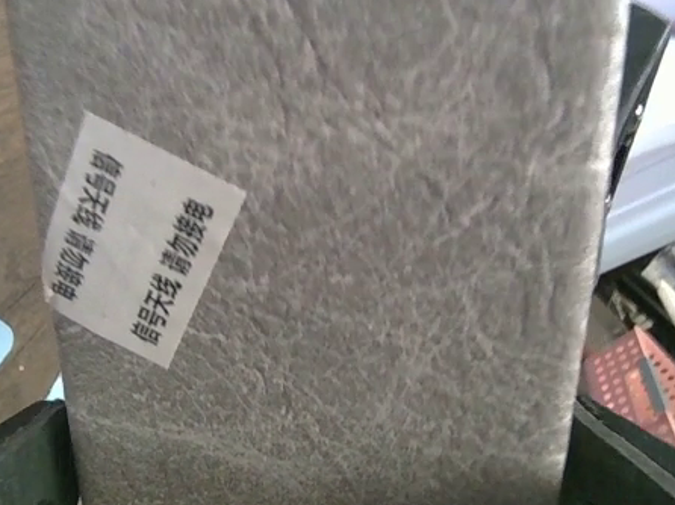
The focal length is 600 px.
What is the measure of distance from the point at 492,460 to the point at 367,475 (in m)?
0.016

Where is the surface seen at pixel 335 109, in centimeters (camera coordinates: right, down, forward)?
(0.0, -1.5, 6.2)

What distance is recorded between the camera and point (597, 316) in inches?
36.48

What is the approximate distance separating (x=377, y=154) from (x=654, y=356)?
820mm

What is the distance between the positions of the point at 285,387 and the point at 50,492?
37 millimetres

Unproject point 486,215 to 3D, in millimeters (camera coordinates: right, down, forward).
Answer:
(16, -4, 64)

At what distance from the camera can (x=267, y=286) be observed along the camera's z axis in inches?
2.73

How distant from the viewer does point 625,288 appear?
49.06 inches

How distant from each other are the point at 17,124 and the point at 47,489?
1.339ft

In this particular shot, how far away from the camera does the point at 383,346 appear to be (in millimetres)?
71

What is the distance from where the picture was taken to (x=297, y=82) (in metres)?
0.061

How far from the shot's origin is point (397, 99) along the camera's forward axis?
6.1 centimetres

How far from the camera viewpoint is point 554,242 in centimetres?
6.4

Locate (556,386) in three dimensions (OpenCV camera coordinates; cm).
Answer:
(2.5, 1.5, 7.0)

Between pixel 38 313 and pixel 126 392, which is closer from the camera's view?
pixel 126 392

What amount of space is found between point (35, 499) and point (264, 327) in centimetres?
3.9

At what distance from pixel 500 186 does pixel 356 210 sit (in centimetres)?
1.5

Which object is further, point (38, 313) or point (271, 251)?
point (38, 313)

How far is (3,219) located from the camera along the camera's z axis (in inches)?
14.13

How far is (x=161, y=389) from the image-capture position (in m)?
0.076
